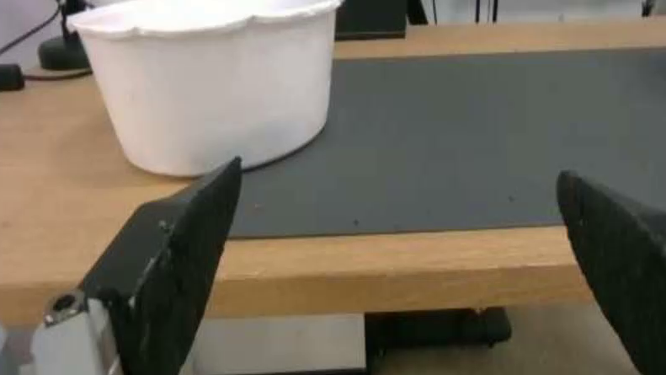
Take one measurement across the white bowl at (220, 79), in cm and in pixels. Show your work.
Actual span: about 18.7 cm
Edge pixels: (103, 96), (331, 63)
Apparent span = sqrt((331 - 103)^2 + (96 - 63)^2) = 230 px
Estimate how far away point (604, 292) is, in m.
0.104
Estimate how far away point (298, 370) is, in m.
1.164
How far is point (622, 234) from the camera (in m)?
0.096
